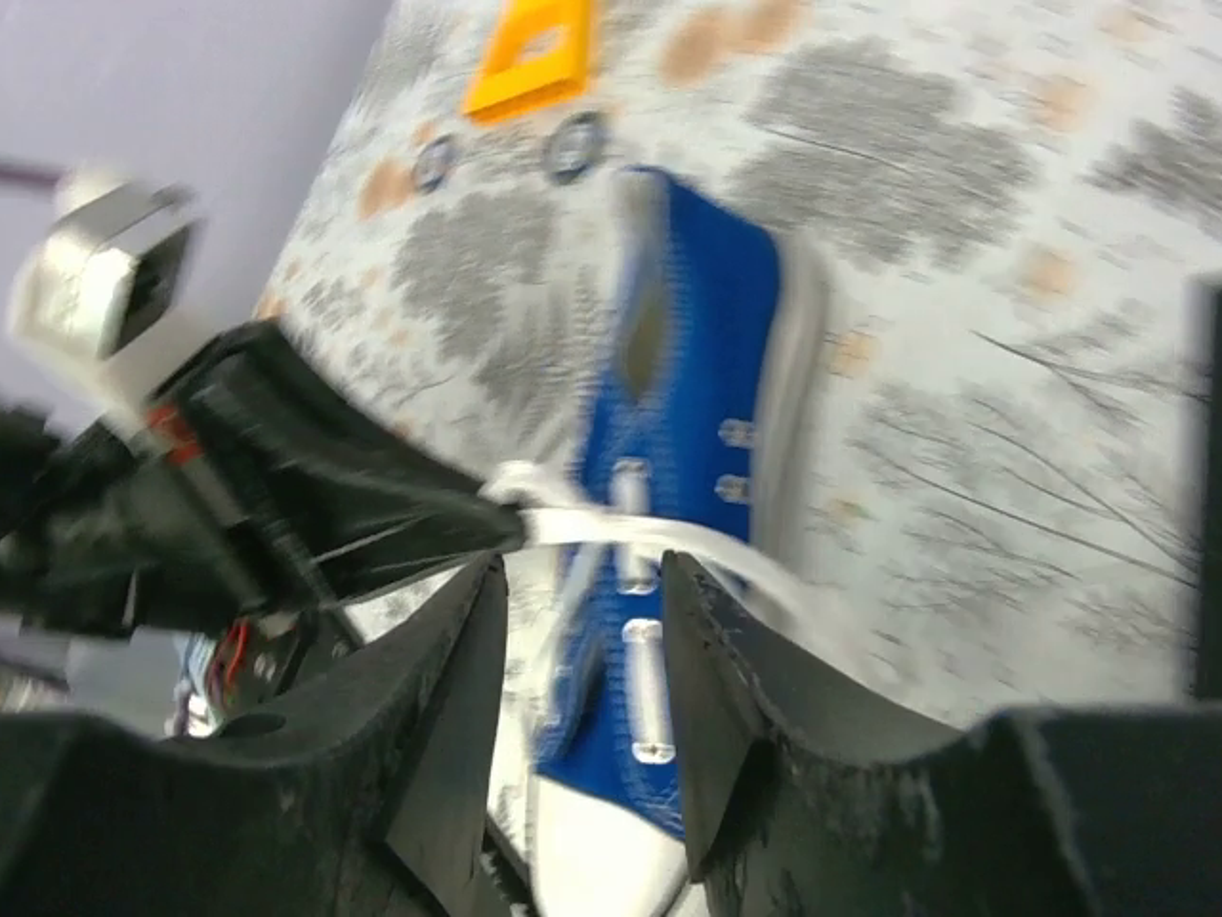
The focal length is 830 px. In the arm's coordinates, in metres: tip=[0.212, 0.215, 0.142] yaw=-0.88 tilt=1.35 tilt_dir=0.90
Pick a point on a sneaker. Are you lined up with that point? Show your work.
Sneaker: at (667, 478)
Going straight down, the gripper lands at: (909, 659)
Offset right in the picture ≈ -0.043 m
Offset up in the picture ≈ 0.054 m
Picture right, in the arm's axes = (cos(yaw), sin(yaw)) = (cos(-0.88), sin(-0.88)) = (0.637, -0.771)
Picture up, in the arm's axes = (-sin(yaw), cos(yaw)) = (0.771, 0.637)
Move = offset right × picture right + offset up × picture up = -0.043 × (0.637, -0.771) + 0.054 × (0.771, 0.637) = (0.014, 0.068) m
Target = tip + move = (0.212, 0.215) + (0.014, 0.068) = (0.226, 0.283) m
Distance to move = √(0.014² + 0.068²) = 0.069 m
Lined up (within 0.02 m)? 0.069 ≥ 0.02, so no
